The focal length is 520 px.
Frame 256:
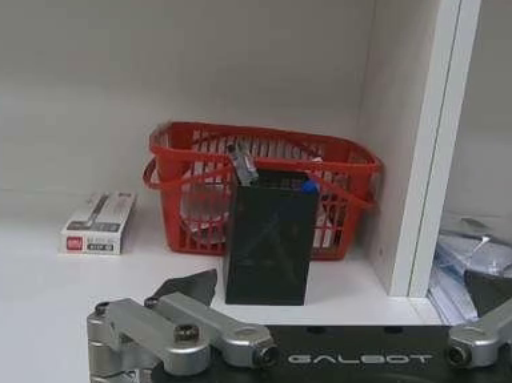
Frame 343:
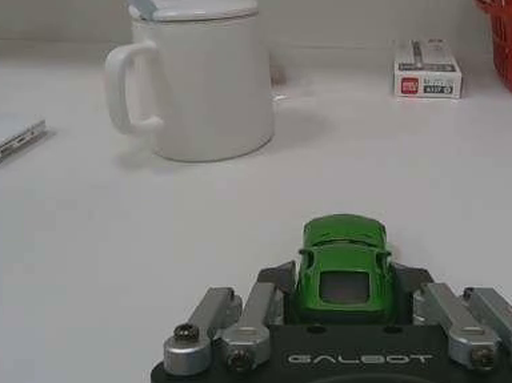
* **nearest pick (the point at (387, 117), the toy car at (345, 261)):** The toy car at (345, 261).
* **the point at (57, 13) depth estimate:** 719 mm.
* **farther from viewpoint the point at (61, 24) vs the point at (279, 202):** The point at (61, 24).
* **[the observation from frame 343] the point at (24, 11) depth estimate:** 732 mm.
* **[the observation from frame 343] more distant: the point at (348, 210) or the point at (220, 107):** The point at (220, 107).
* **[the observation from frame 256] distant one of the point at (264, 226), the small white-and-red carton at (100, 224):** The small white-and-red carton at (100, 224).
